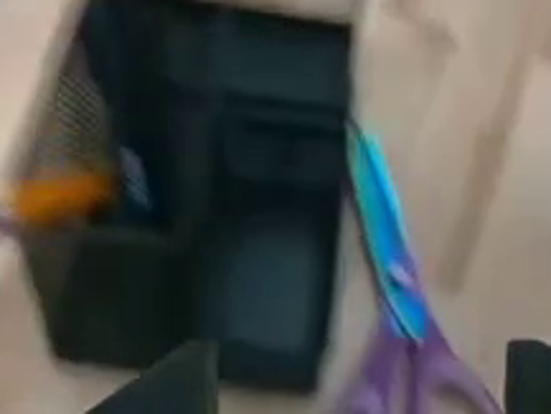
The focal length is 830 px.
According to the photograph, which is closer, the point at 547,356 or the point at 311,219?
the point at 547,356

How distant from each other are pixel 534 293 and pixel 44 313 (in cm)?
20.1

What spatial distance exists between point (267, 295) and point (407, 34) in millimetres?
178

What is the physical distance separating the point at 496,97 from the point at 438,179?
0.064 metres

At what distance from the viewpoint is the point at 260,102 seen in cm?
35.5

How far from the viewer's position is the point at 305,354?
30.2 cm

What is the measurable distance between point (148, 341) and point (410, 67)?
207 millimetres

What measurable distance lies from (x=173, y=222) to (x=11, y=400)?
0.296 feet

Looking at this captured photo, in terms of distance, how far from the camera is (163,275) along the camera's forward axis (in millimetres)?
271

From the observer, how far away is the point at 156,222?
0.298 m

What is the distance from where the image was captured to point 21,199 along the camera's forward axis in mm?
248

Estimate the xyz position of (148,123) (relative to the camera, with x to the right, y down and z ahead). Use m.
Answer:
(-0.045, -0.030, 0.295)

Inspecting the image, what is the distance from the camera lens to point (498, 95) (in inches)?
16.34

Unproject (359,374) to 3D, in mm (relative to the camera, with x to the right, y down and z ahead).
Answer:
(33, 65, 318)

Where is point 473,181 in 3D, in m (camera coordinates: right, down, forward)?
(0.092, -0.012, 0.382)

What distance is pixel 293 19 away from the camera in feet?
1.413

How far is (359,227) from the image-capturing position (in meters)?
0.362

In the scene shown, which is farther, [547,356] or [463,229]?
[463,229]

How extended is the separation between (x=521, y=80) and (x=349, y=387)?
0.651 feet

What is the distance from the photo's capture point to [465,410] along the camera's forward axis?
0.316m

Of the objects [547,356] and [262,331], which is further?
[262,331]
